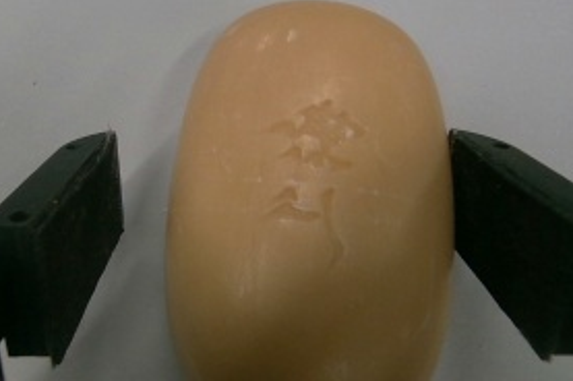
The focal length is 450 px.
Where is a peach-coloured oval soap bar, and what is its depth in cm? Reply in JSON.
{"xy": [311, 226], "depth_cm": 8.2}
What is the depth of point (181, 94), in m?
0.118
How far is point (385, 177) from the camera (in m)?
0.085
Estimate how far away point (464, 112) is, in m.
0.113
